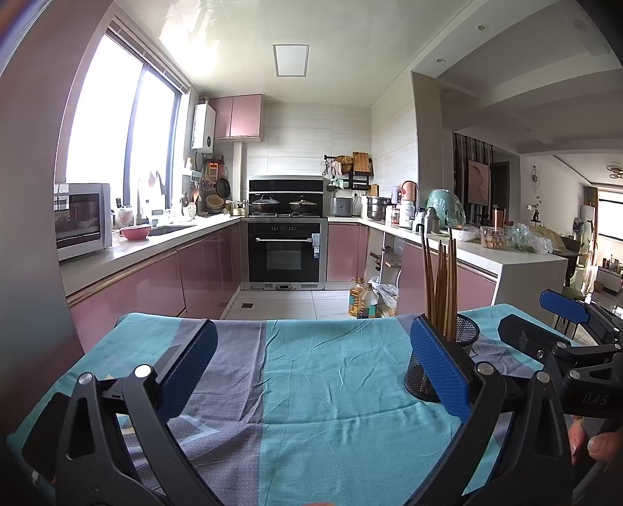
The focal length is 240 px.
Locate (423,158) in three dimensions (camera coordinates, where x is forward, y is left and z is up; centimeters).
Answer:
(172.0, -91.2, 77.2)

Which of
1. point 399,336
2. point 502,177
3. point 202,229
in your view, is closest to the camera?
point 399,336

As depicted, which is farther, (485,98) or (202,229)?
(485,98)

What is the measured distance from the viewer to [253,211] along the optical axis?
2.604 meters

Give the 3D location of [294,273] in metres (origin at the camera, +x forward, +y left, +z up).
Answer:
(2.544, 0.203, -0.226)

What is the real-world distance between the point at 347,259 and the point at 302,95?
2.025 metres

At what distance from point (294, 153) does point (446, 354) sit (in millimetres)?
3011

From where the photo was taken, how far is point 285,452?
0.567 feet

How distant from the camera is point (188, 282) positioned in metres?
1.133

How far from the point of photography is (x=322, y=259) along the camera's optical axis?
2525 millimetres

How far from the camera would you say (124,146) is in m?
1.193

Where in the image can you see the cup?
[465,339]

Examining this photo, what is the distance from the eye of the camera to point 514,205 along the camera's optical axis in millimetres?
3210

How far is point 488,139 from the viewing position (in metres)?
2.880

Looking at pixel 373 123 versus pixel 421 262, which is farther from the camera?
pixel 373 123

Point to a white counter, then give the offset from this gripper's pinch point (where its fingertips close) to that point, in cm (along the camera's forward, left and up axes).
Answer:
(517, 264), offset (47.1, -70.6, -0.8)

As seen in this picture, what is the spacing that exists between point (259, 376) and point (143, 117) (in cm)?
210.7

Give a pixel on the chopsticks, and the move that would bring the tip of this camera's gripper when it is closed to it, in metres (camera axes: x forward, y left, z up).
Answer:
(441, 288), offset (0.174, -0.183, -0.017)

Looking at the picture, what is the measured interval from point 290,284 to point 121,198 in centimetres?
185.7

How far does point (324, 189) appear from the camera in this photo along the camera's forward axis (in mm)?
2831
